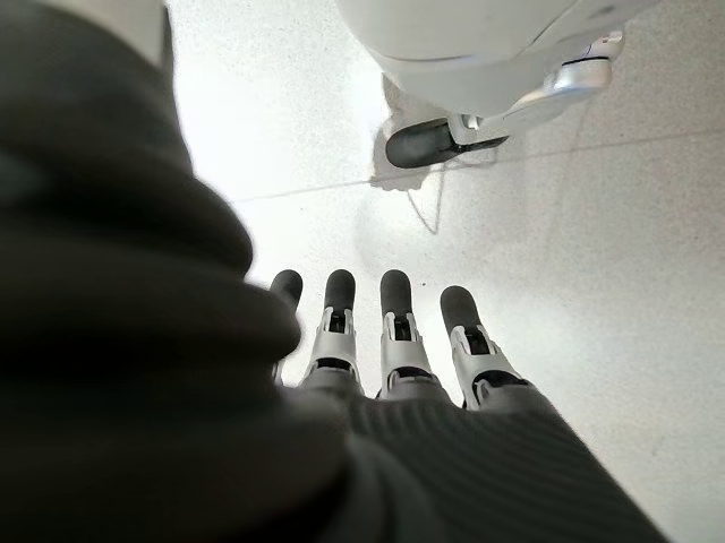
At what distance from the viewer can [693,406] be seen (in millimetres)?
514

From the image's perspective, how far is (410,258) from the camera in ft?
1.842

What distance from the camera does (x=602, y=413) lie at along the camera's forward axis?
550mm

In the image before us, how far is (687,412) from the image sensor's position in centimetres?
51.9

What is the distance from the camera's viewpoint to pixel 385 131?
52.8 centimetres

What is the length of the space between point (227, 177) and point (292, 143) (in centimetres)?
13.5

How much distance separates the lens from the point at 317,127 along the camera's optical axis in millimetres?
550

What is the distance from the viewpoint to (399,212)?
1.802 ft

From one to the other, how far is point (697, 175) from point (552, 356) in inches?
12.50

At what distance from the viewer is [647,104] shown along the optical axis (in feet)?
1.430

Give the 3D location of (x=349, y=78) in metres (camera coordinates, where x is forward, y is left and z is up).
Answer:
(0.524, -0.025, 0.305)

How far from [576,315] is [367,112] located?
45.5 centimetres

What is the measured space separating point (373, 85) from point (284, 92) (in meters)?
0.144

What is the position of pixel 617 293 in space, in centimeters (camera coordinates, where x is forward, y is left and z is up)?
(50.5, -42.8, -2.9)

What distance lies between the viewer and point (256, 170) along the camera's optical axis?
58.6 cm

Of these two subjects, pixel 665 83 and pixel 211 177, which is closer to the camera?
pixel 665 83

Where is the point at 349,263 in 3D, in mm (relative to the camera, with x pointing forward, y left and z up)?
(585, -28, 20)

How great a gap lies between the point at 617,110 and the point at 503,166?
0.153 m

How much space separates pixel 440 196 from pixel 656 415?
0.496m
